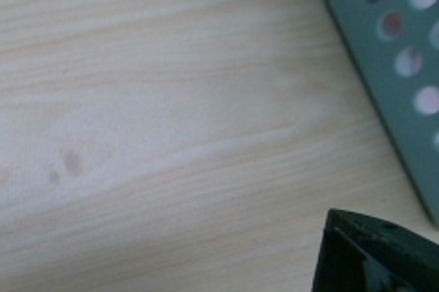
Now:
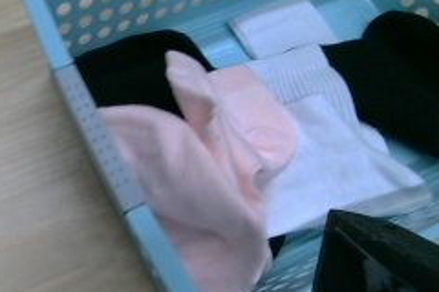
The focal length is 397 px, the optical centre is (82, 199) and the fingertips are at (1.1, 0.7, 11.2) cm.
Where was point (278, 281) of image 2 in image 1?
out of view
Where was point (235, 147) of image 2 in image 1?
out of view
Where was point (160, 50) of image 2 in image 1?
out of view
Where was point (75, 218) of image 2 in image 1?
[283, 55]
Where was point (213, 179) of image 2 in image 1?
out of view
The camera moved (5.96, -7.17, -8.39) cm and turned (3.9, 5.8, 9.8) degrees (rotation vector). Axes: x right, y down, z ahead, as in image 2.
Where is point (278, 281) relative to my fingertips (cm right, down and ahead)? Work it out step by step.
In image 1: out of view, so can't triangulate
Depth by eye ~ 20.6 cm
Right of the camera = (x - centre x) * depth / focal length = (278 - 82) * 20.6 / 397 = 10.2 cm
Down from the camera = (y - centre y) * depth / focal length = (281 - 199) * 20.6 / 397 = 4.3 cm
Offset = (right, down, depth) - fingertips = (10.2, 4.3, 20.6) - (1.1, 0.7, 11.2) = (9.1, 3.6, 9.4) cm
Is that point where the fingertips would close? no
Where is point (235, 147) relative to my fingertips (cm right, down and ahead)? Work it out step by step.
In image 1: out of view, so can't triangulate
Depth by eye ~ 22.8 cm
Right of the camera = (x - centre x) * depth / focal length = (235 - 82) * 22.8 / 397 = 8.8 cm
Down from the camera = (y - centre y) * depth / focal length = (147 - 199) * 22.8 / 397 = -3.0 cm
Offset = (right, down, depth) - fingertips = (8.8, -3.0, 22.8) - (1.1, 0.7, 11.2) = (7.7, -3.7, 11.6) cm
Is that point where the fingertips would close? no
